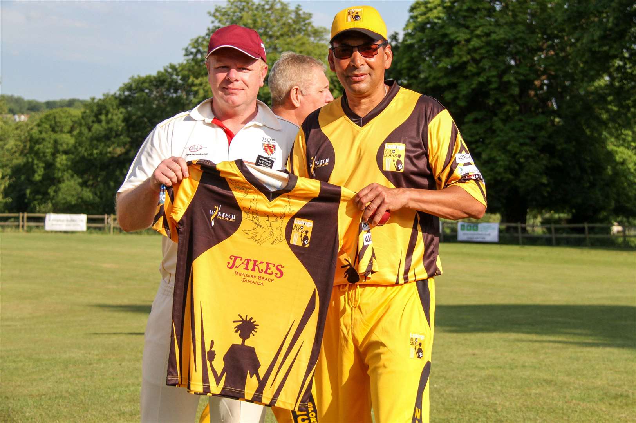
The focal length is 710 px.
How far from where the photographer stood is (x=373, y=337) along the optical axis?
12.0ft

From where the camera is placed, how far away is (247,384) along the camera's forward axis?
3.82 m

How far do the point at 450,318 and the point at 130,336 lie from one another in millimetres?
7325

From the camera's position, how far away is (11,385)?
8.52m

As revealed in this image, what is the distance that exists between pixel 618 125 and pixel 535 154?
5.22m

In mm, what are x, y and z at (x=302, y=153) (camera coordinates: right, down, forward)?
(-89, -333, 4082)

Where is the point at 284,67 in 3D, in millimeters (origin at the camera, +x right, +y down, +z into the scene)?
(-255, -1079, 5355)

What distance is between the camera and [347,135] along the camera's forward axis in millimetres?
3887

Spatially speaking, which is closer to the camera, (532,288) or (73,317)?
(73,317)

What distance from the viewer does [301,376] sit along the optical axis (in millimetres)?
3768

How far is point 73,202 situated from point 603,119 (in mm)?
53637

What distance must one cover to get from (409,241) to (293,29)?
54.0 meters

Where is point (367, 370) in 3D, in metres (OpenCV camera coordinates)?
(0.26, 0.83, 3.74)

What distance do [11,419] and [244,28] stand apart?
483cm

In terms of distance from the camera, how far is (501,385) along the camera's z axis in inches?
332

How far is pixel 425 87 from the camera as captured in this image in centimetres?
4638

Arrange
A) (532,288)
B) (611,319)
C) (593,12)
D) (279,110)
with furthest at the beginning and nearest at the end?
1. (593,12)
2. (532,288)
3. (611,319)
4. (279,110)

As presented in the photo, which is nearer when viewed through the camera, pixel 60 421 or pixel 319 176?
pixel 319 176

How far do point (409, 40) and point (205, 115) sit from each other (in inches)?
1748

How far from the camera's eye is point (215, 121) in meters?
4.29

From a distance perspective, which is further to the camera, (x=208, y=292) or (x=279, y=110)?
(x=279, y=110)

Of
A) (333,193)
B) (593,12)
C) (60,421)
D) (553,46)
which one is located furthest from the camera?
(553,46)

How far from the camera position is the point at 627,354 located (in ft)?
36.1
